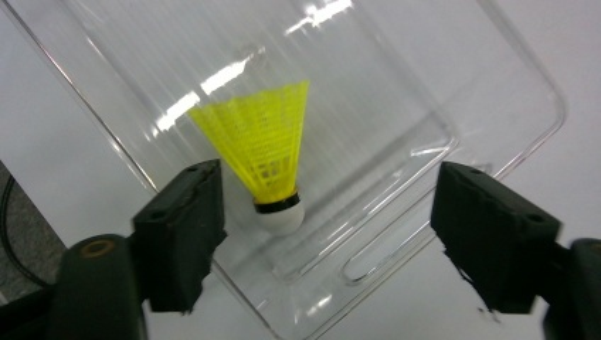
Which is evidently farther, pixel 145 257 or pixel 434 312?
pixel 434 312

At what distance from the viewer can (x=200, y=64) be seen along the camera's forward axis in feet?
0.639

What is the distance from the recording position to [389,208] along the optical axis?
0.202 metres

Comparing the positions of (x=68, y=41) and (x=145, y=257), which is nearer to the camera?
(x=145, y=257)

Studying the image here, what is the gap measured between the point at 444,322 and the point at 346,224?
0.309ft

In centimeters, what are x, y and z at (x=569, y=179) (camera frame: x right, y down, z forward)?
(18.9, 0.6, 21.5)

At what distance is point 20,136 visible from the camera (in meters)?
0.184

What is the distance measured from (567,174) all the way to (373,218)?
5.65 inches

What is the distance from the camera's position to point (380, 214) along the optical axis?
0.662 ft

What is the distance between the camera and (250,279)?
19.3 centimetres

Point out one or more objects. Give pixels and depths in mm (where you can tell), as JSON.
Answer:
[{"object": "yellow shuttlecock", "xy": [265, 145], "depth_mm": 155}, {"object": "clear plastic tray", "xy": [397, 78]}]

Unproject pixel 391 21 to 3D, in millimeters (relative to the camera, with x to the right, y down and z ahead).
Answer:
(62, -100, 207)

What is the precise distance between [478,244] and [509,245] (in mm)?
12

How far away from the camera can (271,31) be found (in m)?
0.200

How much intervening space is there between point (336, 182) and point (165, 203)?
0.136m

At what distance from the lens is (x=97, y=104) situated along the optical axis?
0.618ft

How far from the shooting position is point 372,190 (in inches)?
7.94
